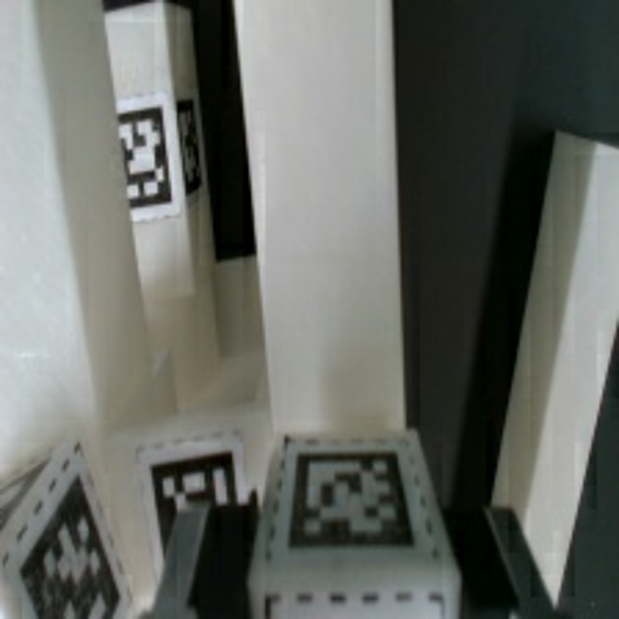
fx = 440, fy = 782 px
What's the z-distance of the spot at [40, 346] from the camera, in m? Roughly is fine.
0.09 m
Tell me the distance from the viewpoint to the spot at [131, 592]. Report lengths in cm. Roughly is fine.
11 cm
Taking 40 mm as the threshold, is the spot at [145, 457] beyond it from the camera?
yep
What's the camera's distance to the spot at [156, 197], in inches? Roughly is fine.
6 in
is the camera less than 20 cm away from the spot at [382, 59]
yep
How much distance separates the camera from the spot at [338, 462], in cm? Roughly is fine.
7 cm
